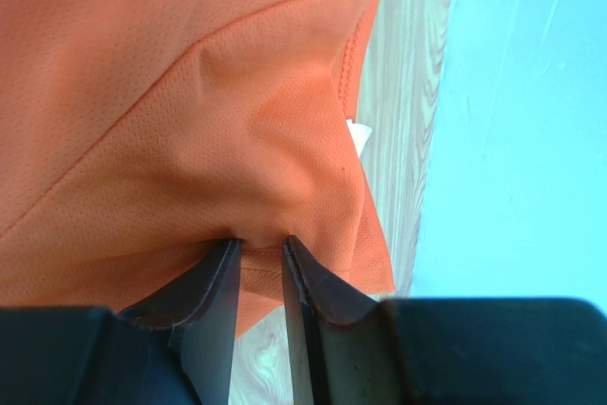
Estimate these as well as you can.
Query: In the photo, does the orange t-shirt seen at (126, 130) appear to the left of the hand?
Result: yes
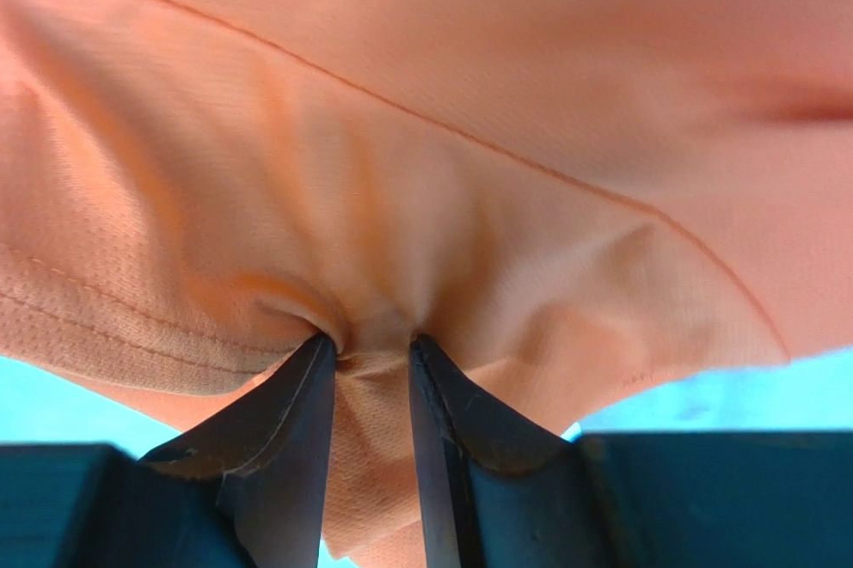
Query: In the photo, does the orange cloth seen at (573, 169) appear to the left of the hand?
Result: no
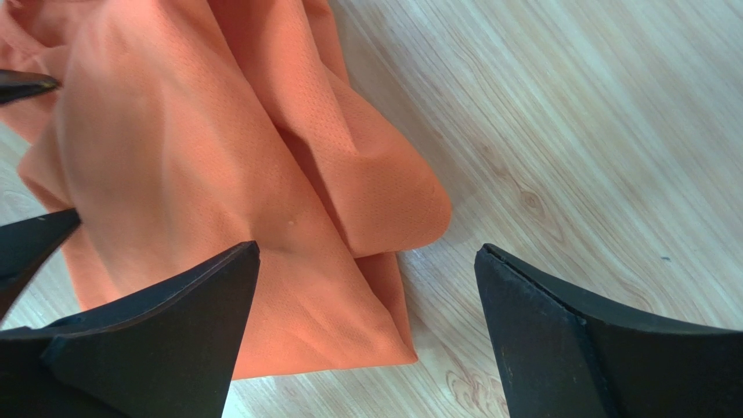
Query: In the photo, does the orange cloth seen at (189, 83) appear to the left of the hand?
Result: yes
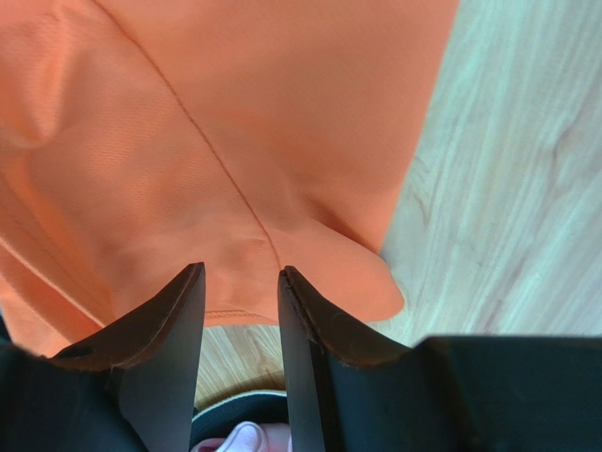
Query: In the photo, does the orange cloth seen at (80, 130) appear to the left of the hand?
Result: yes
